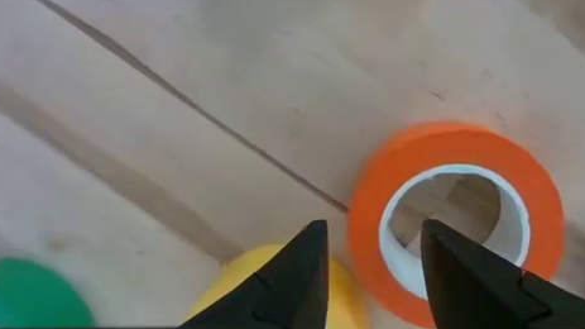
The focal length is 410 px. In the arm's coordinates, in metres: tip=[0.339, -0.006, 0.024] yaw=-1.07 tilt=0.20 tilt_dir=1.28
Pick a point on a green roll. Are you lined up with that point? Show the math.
Green roll: pixel (9, 295)
Going straight down, the gripper lands at: (389, 223)
Error right in the picture ≈ -0.138 m
Error up in the picture ≈ -0.034 m
Picture right, in the arm's axes = (cos(yaw), sin(yaw)) = (cos(-1.07), sin(-1.07)) = (0.480, -0.877)
Picture up, in the arm's axes = (-sin(yaw), cos(yaw)) = (0.877, 0.480)
Move = error right * picture right + error up * picture up = -0.138 * (0.480, -0.877) + (-0.034) * (0.877, 0.480) = (-0.096, 0.105) m
Goal = tip + move = (0.339, -0.006) + (-0.096, 0.105) = (0.243, 0.099) m
Length of the move = sqrt((-0.096)^2 + 0.105^2) = 0.142 m
Lined up (within 0.02 m)? 0.142 >= 0.02, so no
